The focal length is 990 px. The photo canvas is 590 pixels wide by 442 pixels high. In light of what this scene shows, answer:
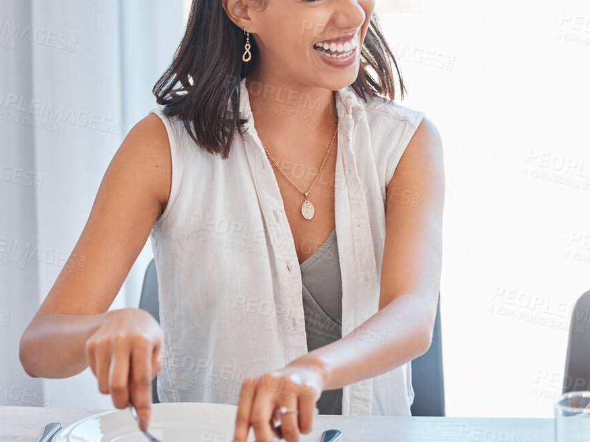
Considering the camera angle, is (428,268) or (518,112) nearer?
(428,268)

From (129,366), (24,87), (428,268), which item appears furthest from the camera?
(24,87)

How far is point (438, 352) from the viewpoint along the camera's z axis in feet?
6.60

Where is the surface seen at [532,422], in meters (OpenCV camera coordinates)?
(0.36, 0.31, 1.52)

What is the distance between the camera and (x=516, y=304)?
308 centimetres

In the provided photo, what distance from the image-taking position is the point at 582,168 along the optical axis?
302 cm

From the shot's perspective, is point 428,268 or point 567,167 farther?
point 567,167

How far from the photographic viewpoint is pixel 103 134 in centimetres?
284

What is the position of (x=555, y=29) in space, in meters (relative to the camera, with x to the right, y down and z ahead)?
(0.77, -0.57, 2.97)

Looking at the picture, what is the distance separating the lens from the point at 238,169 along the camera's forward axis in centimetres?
202

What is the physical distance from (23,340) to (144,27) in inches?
55.5

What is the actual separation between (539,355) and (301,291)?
1403mm

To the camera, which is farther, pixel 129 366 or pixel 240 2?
pixel 240 2

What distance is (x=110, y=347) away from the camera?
4.17ft

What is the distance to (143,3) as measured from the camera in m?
2.84

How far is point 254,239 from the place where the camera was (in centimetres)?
199

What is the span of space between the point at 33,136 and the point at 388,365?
1.56m

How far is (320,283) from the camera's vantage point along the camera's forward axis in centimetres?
201

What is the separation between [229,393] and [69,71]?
1.23 meters

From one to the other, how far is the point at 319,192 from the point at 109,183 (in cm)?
44

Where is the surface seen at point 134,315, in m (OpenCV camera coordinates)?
(-0.22, 0.13, 1.33)

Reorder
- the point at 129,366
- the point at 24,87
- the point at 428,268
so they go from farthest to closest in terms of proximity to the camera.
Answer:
the point at 24,87
the point at 428,268
the point at 129,366

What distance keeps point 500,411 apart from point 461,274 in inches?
17.9
